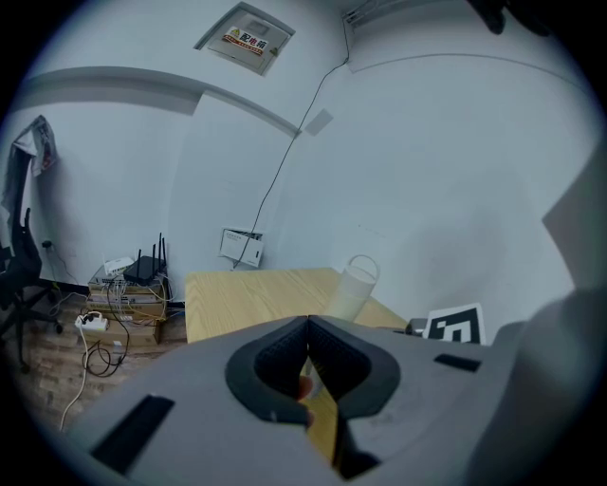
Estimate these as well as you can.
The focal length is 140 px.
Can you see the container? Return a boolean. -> True
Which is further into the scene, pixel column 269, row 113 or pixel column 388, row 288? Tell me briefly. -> I'd go with pixel column 269, row 113.
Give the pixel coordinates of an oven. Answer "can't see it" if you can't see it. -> can't see it
